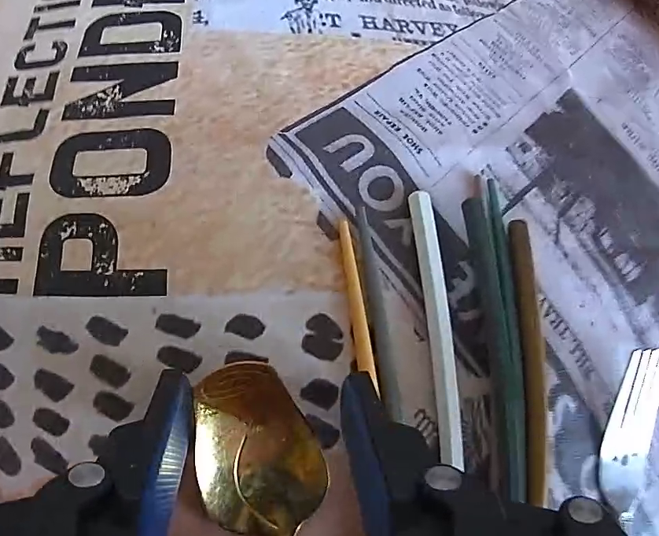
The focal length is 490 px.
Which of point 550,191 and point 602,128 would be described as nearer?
point 550,191

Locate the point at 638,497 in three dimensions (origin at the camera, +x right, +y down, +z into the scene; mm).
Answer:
(116, 83, 137)

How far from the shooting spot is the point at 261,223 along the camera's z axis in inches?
5.74

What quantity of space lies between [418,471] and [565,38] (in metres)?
0.241

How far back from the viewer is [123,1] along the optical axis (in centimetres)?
17.2

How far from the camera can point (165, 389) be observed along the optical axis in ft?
0.350

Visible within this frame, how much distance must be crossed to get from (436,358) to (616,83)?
196 millimetres

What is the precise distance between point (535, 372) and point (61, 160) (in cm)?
16.8

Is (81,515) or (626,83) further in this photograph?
(626,83)

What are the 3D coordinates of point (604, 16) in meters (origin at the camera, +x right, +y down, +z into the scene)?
(0.186, -0.160, 0.248)

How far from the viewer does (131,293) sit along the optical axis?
0.426ft

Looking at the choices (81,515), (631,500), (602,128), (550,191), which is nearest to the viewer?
(81,515)

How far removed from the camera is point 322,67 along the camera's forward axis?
175 mm

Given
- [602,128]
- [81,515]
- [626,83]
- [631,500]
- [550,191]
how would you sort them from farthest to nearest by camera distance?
[626,83], [602,128], [550,191], [631,500], [81,515]

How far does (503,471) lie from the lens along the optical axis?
0.131 metres

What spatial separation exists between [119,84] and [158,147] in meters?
0.035

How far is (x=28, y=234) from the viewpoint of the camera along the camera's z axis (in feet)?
0.423

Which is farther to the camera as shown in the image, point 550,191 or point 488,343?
point 550,191

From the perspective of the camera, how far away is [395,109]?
0.174 m

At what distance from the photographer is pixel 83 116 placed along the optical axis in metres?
0.148

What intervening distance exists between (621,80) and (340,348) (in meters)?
0.222

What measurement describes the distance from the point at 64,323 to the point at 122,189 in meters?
0.046

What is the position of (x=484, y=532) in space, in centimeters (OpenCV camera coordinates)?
(2.6, 4.1, 6.6)
